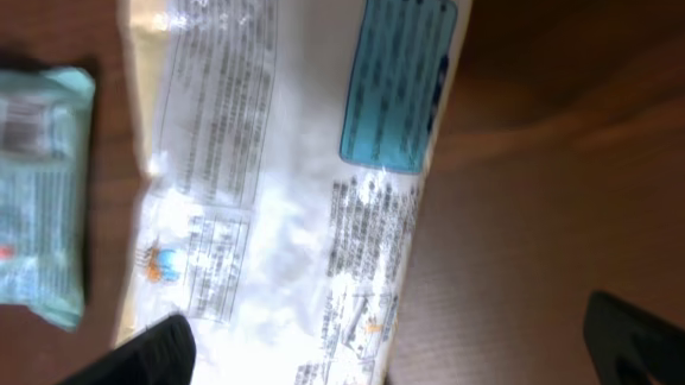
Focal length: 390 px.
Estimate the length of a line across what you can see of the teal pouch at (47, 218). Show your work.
True span ≈ 12.2 cm
Endpoints: (47, 71), (47, 320)
Span in the image = 320 − 71 = 249 px
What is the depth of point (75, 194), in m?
0.181
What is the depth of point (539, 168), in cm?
17.5
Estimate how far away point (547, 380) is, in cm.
19.7
